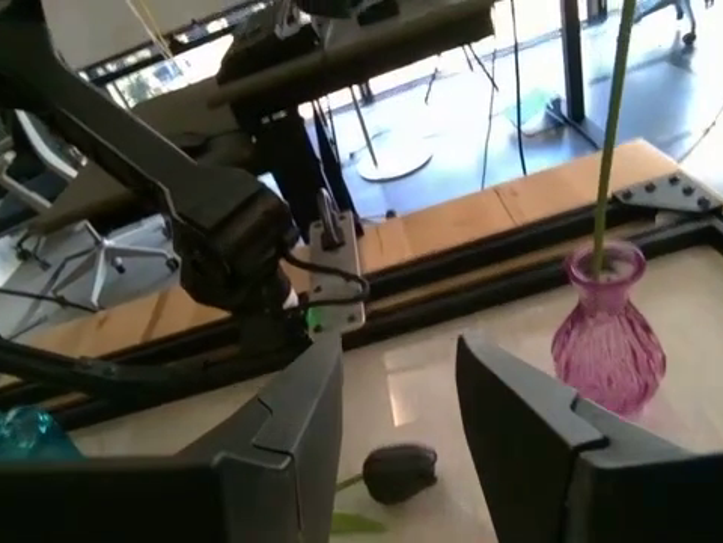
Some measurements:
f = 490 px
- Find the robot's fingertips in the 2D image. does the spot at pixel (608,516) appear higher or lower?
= Lower
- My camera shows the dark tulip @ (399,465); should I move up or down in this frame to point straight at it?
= down
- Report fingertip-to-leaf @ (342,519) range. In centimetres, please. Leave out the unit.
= 22.5
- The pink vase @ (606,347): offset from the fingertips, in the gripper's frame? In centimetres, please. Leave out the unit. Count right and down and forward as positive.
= (12.6, 8.1, 14.5)
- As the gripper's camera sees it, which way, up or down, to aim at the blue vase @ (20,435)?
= down
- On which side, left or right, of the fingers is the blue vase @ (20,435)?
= left
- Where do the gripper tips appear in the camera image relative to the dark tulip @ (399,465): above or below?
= Above
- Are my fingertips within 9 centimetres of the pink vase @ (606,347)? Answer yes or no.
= No
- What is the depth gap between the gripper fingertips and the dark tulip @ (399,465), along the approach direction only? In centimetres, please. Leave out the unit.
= 13.2
